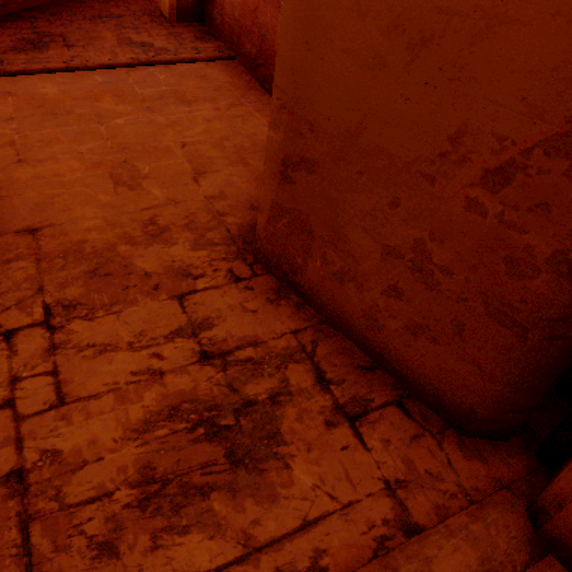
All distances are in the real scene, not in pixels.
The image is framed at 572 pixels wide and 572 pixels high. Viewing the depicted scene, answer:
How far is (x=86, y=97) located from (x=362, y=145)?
459 centimetres

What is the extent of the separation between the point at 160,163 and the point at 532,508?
13.7ft

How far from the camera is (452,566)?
261 centimetres

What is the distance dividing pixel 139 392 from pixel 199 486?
0.70 m

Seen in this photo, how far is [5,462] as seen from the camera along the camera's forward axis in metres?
2.63

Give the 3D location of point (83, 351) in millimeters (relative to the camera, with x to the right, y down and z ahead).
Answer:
(-1358, 424, 3185)

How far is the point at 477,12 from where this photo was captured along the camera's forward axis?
1959 mm

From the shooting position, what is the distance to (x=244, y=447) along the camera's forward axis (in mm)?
2905

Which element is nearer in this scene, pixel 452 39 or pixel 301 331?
pixel 452 39

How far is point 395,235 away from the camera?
2.83 meters

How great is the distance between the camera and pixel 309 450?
2.96 m

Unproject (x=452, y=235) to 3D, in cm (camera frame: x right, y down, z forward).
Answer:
(85, -28, 255)

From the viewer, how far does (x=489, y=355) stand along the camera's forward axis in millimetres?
2735

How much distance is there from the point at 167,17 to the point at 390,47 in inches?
303

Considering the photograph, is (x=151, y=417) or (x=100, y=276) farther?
(x=100, y=276)

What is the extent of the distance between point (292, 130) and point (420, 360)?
1.66m

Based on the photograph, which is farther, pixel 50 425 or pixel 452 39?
pixel 50 425

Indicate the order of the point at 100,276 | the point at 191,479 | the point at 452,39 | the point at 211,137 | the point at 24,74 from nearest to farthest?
the point at 452,39, the point at 191,479, the point at 100,276, the point at 211,137, the point at 24,74

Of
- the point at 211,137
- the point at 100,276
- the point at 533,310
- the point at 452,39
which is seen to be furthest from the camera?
the point at 211,137

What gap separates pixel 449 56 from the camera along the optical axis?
213cm

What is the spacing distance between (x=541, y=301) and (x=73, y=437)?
257 centimetres

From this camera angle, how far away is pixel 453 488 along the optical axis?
116 inches

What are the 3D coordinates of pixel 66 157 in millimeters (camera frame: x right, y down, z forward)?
(-2302, -1353, 4763)
